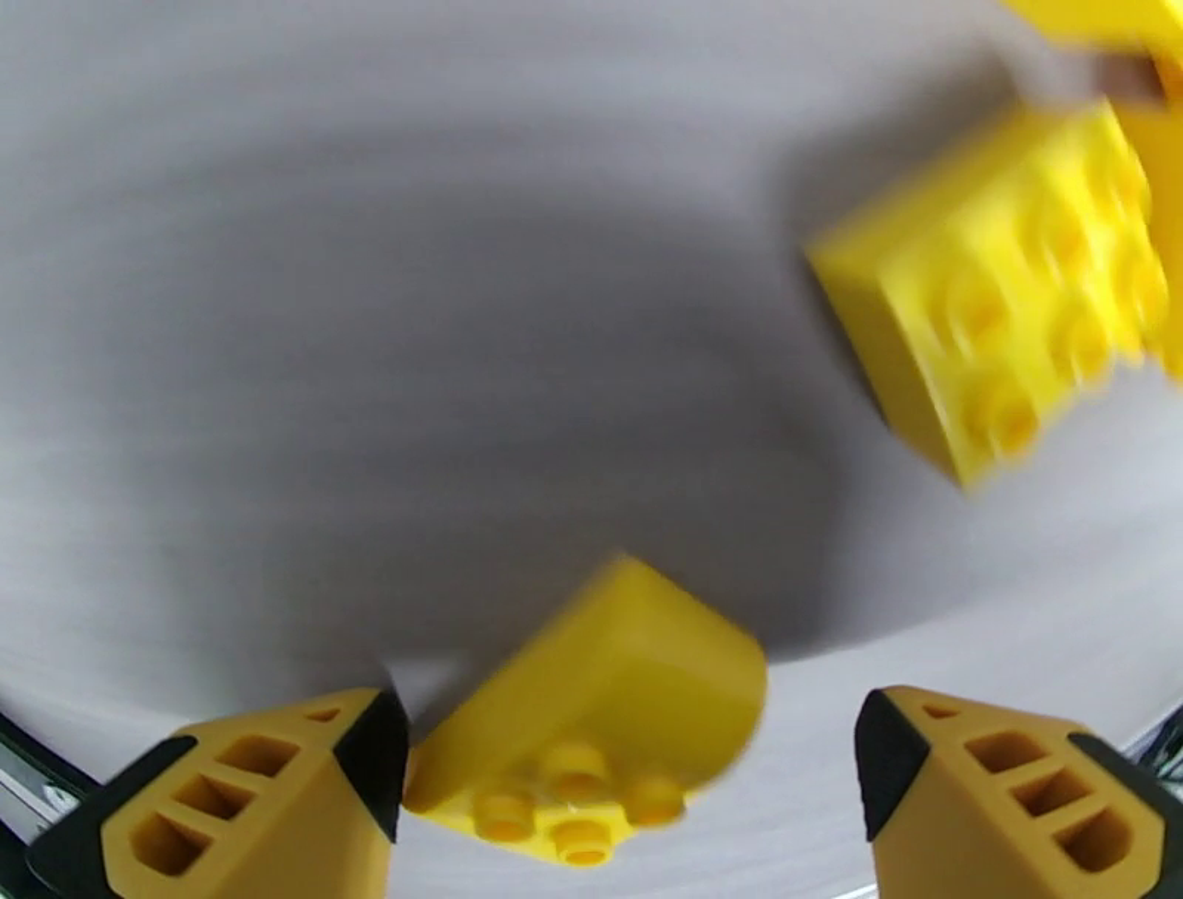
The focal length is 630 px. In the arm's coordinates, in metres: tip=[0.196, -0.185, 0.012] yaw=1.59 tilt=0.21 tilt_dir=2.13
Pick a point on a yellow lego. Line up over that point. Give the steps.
Yellow lego: at (630, 704)
Going straight down, the gripper lands at: (625, 742)
Error right in the picture ≈ -0.002 m
Error up in the picture ≈ 0.021 m
Picture right, in the arm's axes = (cos(yaw), sin(yaw)) = (cos(1.59), sin(1.59)) = (-0.019, 1.000)
Picture up, in the arm's axes = (-sin(yaw), cos(yaw)) = (-1.000, -0.019)
Move = error right · picture right + error up · picture up = -0.002 · (-0.019, 1.000) + 0.021 · (-1.000, -0.019) = (-0.021, -0.002) m
New position = tip + move = (0.196, -0.185) + (-0.021, -0.002) = (0.175, -0.187) m
Distance to move = √((-0.021)² + (-0.002)²) = 0.021 m
Already lined up (within 0.02 m)? 0.021 ≥ 0.02, so no
